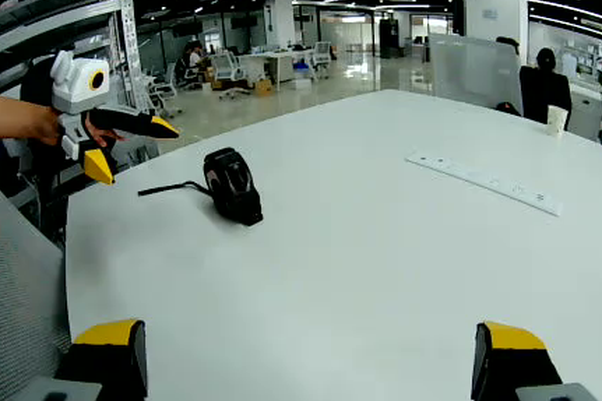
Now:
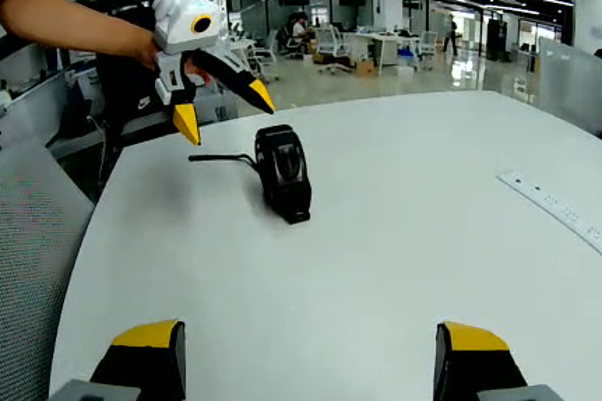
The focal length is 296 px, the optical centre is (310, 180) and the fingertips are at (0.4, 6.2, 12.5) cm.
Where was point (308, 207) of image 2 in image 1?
[260, 210]
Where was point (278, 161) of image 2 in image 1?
[231, 177]
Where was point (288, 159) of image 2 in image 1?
[238, 174]
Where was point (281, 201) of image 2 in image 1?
[237, 209]
